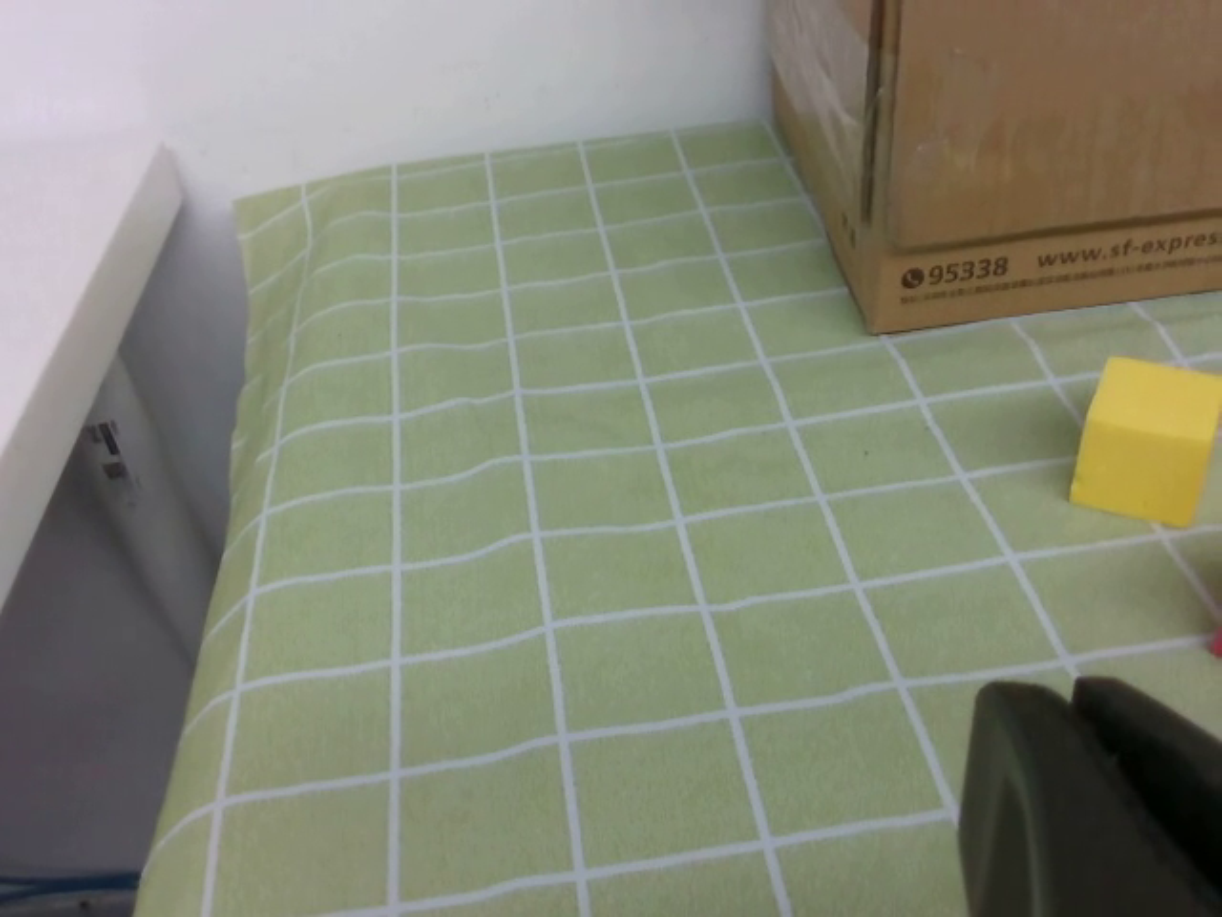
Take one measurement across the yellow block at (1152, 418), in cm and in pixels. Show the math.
Actual size ≈ 4.7 cm
Edges: (1131, 514), (1164, 367)
Apparent size = sqrt((1164 - 1131)^2 + (514 - 367)^2) = 151 px
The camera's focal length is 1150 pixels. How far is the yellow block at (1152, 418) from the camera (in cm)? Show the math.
Distance = focal length * actual size / apparent size = 1150 * 4.7 / 151 = 35.8 cm
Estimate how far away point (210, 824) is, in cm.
31.1
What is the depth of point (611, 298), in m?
0.48
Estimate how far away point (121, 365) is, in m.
0.63
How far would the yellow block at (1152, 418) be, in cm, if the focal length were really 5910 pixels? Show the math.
Distance = focal length * actual size / apparent size = 5910 * 4.7 / 151 = 184.0 cm
